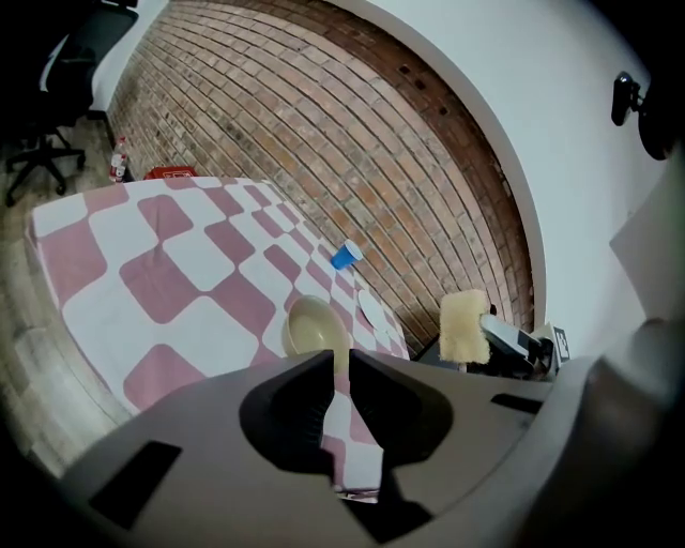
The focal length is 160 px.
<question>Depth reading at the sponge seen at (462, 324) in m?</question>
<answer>roughly 0.167 m</answer>
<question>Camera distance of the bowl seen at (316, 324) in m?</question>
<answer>roughly 0.253 m</answer>
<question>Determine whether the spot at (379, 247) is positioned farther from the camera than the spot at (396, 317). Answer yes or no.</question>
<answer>no</answer>
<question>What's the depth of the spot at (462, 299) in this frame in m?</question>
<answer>roughly 0.183 m</answer>
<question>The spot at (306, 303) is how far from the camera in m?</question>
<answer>roughly 0.242 m</answer>
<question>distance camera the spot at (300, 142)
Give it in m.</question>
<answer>roughly 0.464 m</answer>
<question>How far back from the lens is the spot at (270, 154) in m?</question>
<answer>roughly 0.485 m</answer>
